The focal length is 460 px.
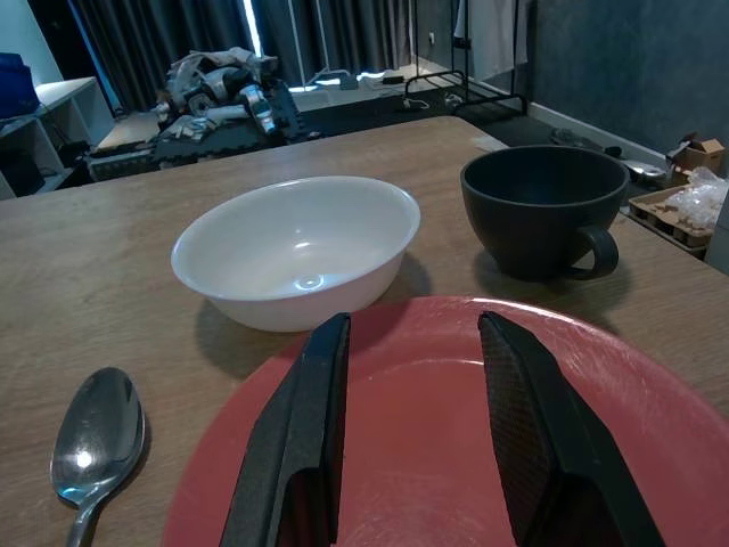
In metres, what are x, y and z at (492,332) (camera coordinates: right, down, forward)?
(0.027, 0.013, 0.097)

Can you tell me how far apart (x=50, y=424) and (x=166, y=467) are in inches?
3.32

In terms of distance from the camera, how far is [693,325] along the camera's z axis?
0.250 metres

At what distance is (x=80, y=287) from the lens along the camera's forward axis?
367 millimetres

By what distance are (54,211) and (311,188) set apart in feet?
1.115

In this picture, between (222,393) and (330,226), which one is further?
(330,226)

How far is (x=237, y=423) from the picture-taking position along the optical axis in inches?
8.52

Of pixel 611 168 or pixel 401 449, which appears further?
pixel 611 168

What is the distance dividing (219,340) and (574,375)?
20.3 centimetres

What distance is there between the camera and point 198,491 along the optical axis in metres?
0.187

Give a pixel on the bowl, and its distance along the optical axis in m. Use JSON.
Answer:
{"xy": [296, 252], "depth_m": 0.345}

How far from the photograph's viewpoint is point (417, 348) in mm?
248

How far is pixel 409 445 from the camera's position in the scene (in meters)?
0.206

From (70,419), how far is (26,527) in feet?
0.150

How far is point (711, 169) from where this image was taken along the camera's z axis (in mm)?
1487

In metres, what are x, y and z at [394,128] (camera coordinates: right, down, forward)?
(0.039, -0.181, 0.595)

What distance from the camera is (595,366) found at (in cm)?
21.6

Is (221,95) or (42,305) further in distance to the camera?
(221,95)
